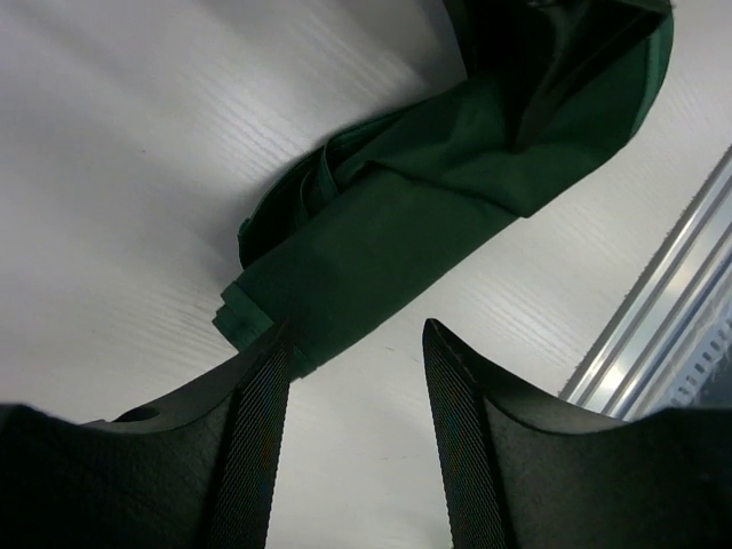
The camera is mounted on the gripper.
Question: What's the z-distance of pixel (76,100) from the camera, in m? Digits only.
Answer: 0.171

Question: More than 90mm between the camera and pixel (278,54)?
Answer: yes

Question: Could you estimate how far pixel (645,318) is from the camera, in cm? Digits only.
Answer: 32.5

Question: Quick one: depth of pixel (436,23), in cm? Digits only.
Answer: 21.2

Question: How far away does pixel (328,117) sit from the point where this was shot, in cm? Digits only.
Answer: 20.7

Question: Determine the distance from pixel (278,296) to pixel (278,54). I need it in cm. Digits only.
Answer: 10.4

